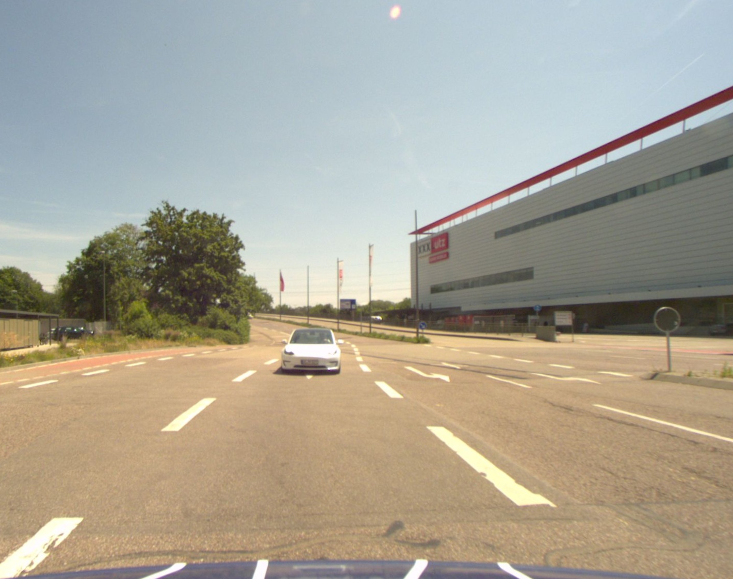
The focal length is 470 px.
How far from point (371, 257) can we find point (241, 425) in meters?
53.1

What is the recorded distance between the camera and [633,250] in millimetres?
83647

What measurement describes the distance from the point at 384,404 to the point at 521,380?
25.4 feet

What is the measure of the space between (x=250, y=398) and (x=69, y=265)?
6807 cm

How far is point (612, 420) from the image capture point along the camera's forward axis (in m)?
9.72

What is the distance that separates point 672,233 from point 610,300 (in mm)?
11506

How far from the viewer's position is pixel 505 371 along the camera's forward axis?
66.0 feet

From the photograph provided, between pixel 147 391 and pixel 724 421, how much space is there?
38.5 feet

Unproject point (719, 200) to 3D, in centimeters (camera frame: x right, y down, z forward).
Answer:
(4291, -1080, 7235)

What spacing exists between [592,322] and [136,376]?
87.4m

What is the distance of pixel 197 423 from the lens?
7245mm

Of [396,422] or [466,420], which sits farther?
[466,420]

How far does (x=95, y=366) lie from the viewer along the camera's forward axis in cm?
1668

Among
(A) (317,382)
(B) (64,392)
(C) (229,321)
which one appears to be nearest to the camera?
(B) (64,392)

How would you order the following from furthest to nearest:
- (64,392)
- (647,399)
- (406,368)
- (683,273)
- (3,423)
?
(683,273) > (406,368) > (647,399) > (64,392) > (3,423)

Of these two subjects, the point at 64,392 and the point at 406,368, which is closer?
the point at 64,392

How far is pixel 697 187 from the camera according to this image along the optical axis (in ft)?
246

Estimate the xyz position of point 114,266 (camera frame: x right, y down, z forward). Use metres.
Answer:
(-34.93, -3.44, 59.23)

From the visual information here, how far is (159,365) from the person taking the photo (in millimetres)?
17337

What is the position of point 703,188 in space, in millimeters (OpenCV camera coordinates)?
(42227, -12715, 74378)

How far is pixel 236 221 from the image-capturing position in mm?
50558

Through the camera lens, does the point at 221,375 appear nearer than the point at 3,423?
No

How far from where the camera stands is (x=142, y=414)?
7871mm
